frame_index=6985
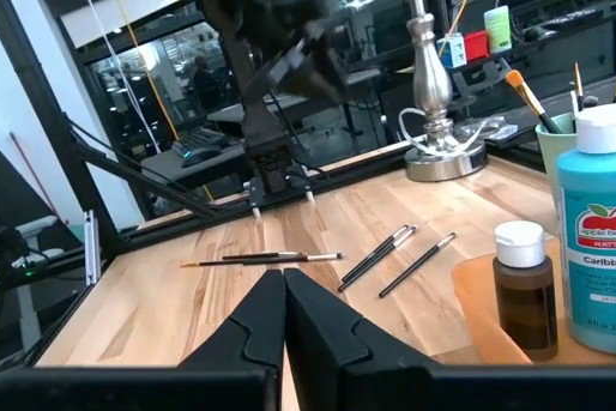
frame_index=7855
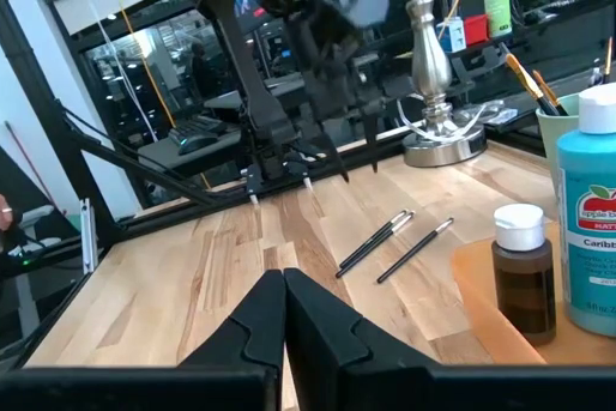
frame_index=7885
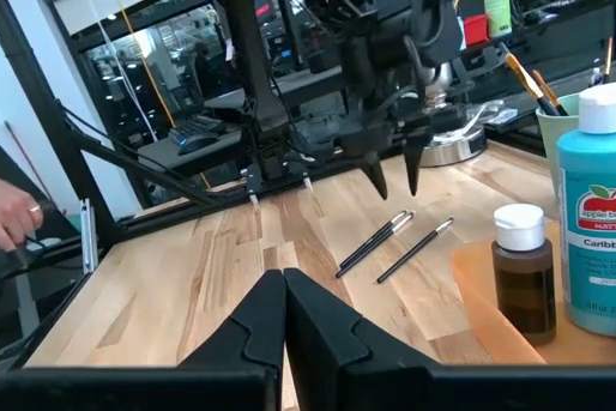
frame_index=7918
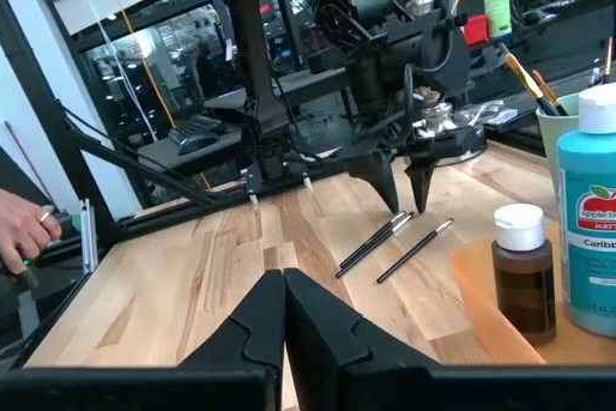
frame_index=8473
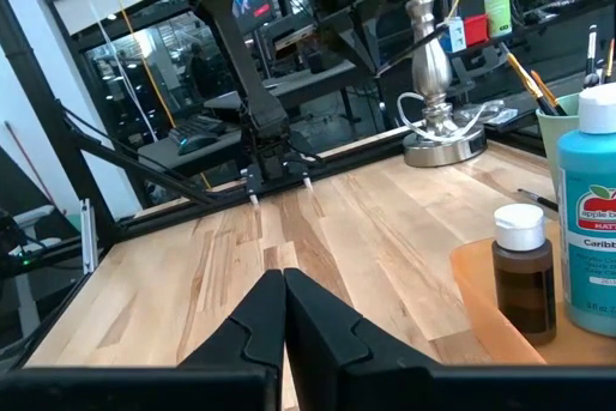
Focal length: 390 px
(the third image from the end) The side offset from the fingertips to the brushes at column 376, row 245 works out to 139 millimeters to the right.
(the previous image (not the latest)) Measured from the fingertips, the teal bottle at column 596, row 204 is 226 millimeters away.
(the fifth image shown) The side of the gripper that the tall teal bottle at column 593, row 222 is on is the right.
